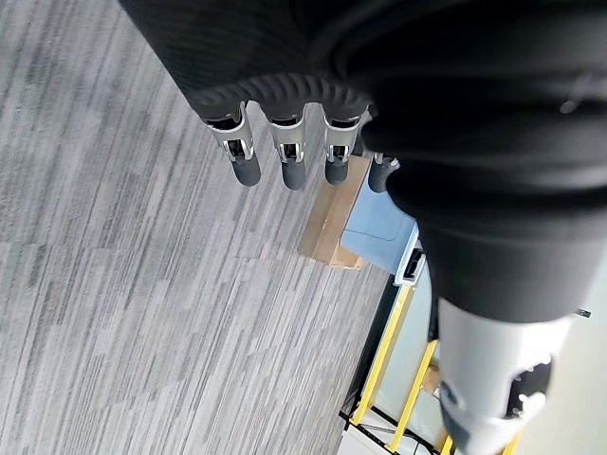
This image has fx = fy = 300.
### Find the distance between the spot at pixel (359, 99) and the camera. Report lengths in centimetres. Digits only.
10.7

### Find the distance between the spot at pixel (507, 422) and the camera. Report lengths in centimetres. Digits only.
7.1

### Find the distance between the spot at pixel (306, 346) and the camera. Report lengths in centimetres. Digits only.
139.8

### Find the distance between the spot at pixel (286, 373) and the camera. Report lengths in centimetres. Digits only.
131.4

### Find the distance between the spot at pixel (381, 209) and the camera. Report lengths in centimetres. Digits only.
95.5

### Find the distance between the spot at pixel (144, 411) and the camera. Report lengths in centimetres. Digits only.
75.5

